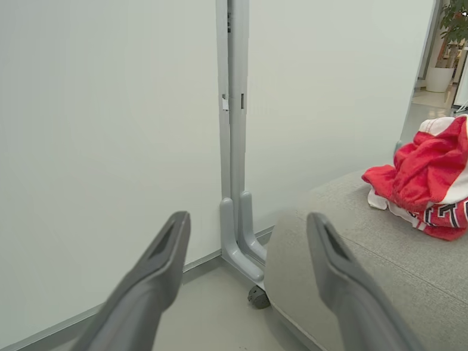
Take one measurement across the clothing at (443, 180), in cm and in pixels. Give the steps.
True size ≈ 18.0 cm
Edge pixels: (428, 119), (457, 237)
Size in the image = sqrt((457 - 428)^2 + (237 - 119)^2) = 122 px
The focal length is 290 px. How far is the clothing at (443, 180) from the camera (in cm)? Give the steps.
Distance from the camera = focal length * true size / size in the image = 290 * 18.0 / 122 = 42.8 cm
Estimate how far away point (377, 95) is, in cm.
102.3
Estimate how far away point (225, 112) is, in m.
0.662
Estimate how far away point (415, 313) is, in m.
0.362
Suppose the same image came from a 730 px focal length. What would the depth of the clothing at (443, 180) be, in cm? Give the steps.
Distance from the camera = focal length * true size / size in the image = 730 * 18.0 / 122 = 107.7 cm
